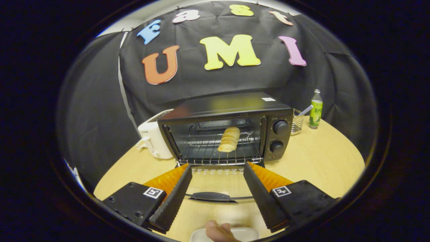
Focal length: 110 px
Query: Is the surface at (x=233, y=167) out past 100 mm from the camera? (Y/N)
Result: Y
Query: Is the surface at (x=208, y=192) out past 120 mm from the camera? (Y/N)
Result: Y
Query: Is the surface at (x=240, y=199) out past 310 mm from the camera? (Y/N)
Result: N
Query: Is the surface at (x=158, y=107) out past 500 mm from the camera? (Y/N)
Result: Y
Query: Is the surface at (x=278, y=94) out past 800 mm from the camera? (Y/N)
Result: N
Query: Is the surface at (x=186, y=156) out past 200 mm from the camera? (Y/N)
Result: Y
